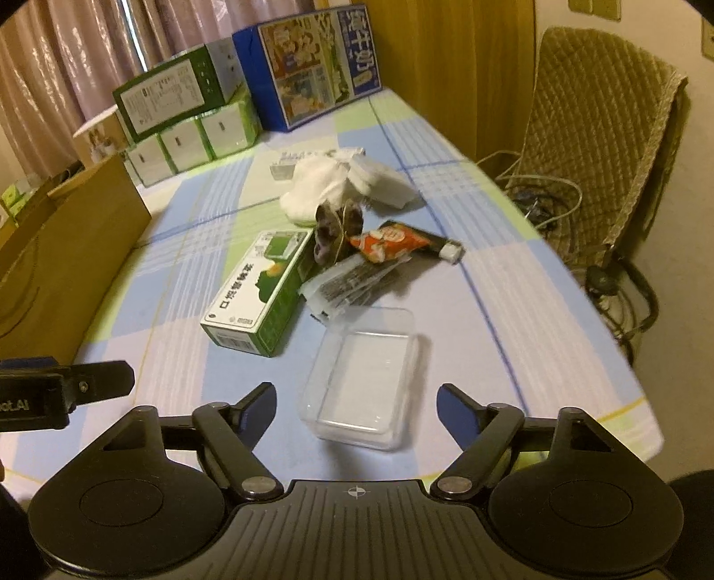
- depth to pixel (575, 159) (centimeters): 60.4
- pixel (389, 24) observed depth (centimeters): 56.9
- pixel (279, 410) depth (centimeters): 22.0
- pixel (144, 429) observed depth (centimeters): 7.0
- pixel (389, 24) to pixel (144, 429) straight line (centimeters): 86.6
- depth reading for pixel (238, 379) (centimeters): 24.1
